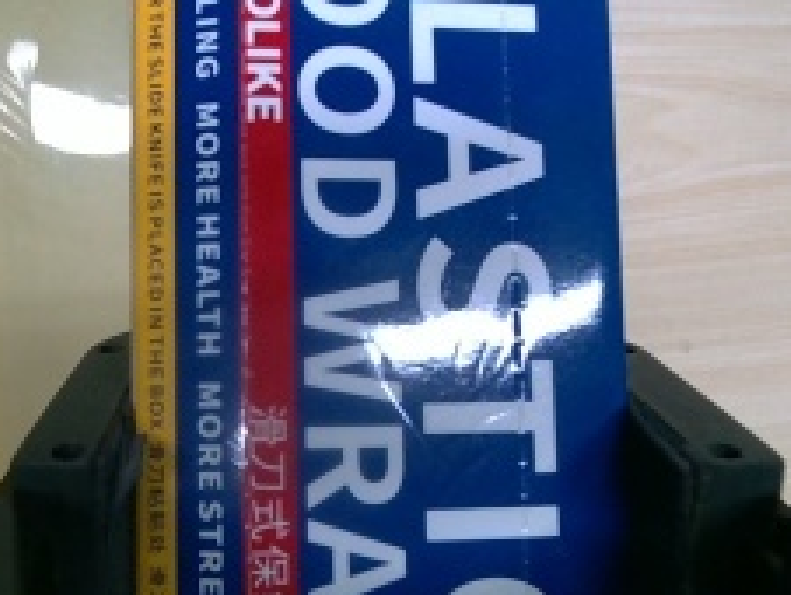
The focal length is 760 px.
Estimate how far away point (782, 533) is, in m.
0.072
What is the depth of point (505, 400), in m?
0.084
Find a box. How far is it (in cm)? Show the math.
Pixel: (379, 313)
Opposite edges: (137, 337), (620, 332)
Size in pixels = sqrt((620 - 137)^2 + (337 - 332)^2) = 483 px
True size ≈ 5.4 cm
Distance = focal length * true size / size in pixels = 760 * 5.4 / 483 = 8.5 cm
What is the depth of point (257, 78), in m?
0.085
